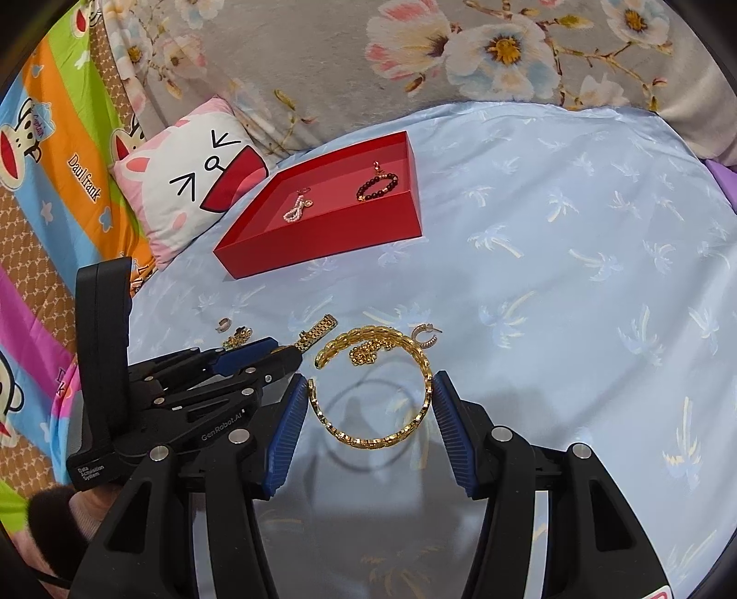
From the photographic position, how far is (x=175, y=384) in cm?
15.7

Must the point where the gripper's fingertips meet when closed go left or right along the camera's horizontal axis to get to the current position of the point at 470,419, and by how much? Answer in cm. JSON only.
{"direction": "right", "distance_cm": 3.2}

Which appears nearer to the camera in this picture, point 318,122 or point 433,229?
point 433,229

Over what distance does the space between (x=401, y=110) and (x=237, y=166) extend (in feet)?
1.251

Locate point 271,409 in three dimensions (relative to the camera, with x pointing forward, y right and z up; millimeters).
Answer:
(94, -36, -36)

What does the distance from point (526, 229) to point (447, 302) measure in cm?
11.3

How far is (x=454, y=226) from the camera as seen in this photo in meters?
0.263

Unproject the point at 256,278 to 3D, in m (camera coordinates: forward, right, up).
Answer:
(0.321, -0.136, 0.038)

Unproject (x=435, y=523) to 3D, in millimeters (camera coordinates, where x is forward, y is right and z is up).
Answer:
(111, 32, -106)

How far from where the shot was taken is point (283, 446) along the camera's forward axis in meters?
0.083

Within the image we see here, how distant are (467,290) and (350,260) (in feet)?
0.407

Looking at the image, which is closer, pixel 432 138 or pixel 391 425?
pixel 391 425

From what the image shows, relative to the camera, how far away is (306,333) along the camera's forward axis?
225 mm

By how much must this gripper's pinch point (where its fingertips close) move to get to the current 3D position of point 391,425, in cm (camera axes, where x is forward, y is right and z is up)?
(2.7, 1.1, -3.1)

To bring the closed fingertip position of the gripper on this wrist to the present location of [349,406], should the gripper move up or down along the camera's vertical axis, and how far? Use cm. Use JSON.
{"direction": "down", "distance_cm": 2.4}

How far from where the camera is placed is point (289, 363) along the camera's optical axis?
0.197 meters

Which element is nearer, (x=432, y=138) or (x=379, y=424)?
(x=379, y=424)

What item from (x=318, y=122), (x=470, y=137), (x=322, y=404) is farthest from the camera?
(x=318, y=122)

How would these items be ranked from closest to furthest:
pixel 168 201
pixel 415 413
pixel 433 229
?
pixel 415 413 → pixel 433 229 → pixel 168 201

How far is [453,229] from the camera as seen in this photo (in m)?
0.260

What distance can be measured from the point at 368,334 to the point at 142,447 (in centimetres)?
11.9

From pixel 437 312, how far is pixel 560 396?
104 millimetres

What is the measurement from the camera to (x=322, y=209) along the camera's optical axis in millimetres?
386

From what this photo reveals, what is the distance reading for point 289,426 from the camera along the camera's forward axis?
91 millimetres

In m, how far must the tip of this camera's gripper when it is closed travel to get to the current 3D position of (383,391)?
0.048

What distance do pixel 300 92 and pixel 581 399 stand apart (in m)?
0.695

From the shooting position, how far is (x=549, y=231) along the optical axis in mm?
216
